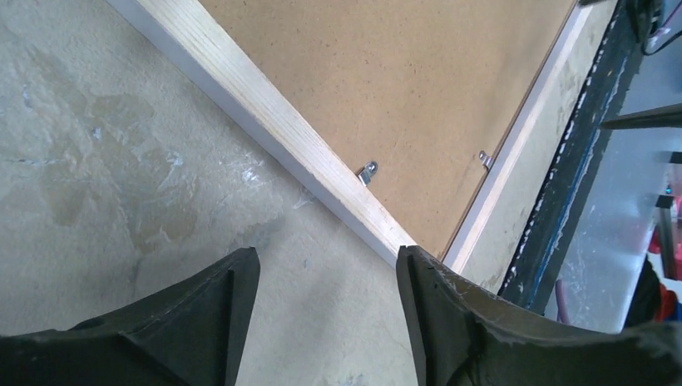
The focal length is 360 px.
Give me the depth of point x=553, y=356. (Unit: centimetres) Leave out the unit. 4.5
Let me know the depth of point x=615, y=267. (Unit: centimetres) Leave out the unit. 59.0
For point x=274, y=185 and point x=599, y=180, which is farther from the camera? point x=599, y=180
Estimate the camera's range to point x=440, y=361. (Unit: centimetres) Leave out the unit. 9.8
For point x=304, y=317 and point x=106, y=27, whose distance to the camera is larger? point x=304, y=317
